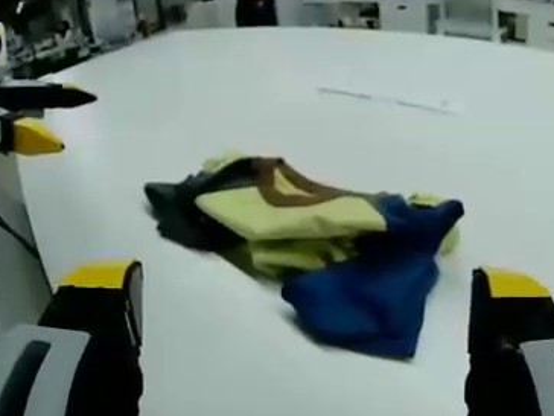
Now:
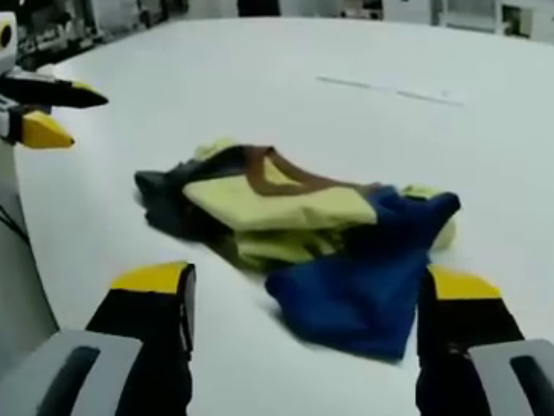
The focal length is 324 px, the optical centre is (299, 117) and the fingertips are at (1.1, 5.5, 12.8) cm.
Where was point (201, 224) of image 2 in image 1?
[214, 234]
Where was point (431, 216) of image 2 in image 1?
[437, 223]
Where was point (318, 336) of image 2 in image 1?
[333, 338]
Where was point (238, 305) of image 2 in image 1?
[253, 311]
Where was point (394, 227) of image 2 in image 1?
[403, 234]
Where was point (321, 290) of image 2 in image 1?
[335, 295]
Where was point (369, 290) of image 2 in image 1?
[380, 294]
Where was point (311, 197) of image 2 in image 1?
[322, 207]
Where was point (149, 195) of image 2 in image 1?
[160, 207]
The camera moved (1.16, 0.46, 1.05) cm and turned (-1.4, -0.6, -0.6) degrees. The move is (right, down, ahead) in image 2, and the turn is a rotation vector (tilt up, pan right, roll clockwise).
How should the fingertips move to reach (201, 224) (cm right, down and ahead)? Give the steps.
Match in image 1: (214, 234)
Lens distortion: small
Without the rotation = (214, 234) rotated by (1.4, 0.6, 0.6) degrees = (217, 224)
Shift in x = 217 - 201 = 16 px
Pixels from centre = 217 - 299 = -82 px
Depth = (focal length · move right - pixels from centre · move ahead) / shift = (324 · 1.16 - (-82) · 1.05) / 16 = (375.84 - (-86.1)) / 16 = 461.94 / 16 = 28.9 cm
Right of the camera ≈ -9.4 cm
Down from the camera ≈ 10.2 cm
Offset = (right, down, depth) - fingertips = (-9.4, 10.2, 28.9) - (1.1, 5.5, 12.8) = (-10.5, 4.7, 16.1) cm
Would closing now pinch that exact spot? no
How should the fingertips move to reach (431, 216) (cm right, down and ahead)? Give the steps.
Match in image 1: (437, 223)
Lens distortion: too large to triangulate
Estimated depth ≈ 21.1 cm
Right of the camera ≈ 9.5 cm
Down from the camera ≈ 7.1 cm
Offset = (right, down, depth) - fingertips = (9.5, 7.1, 21.1) - (1.1, 5.5, 12.8) = (8.4, 1.6, 8.3) cm
Would closing now pinch that exact spot? no
